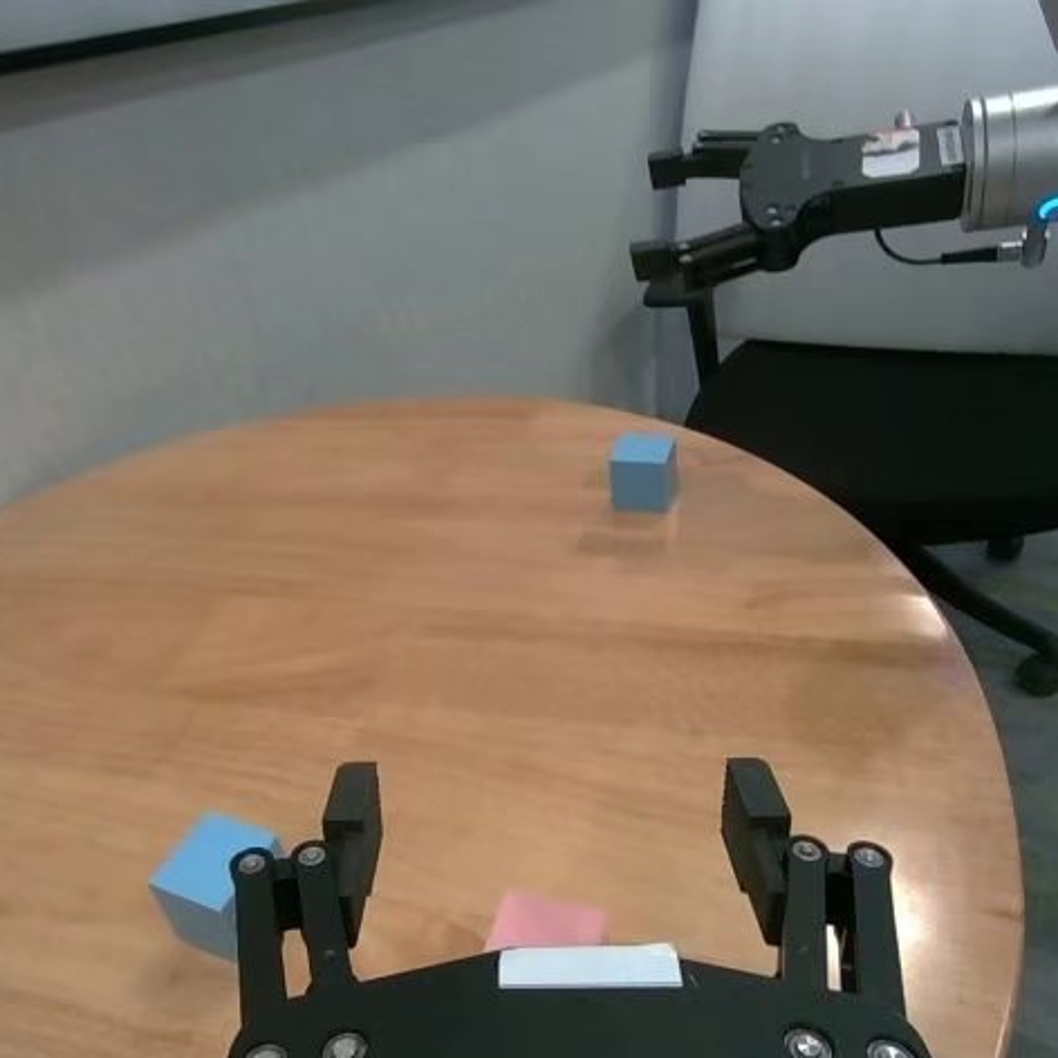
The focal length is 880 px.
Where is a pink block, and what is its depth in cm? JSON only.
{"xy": [530, 920], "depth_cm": 24.3}
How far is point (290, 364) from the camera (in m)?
0.776
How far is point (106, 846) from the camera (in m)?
0.326
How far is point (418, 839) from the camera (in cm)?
31.0
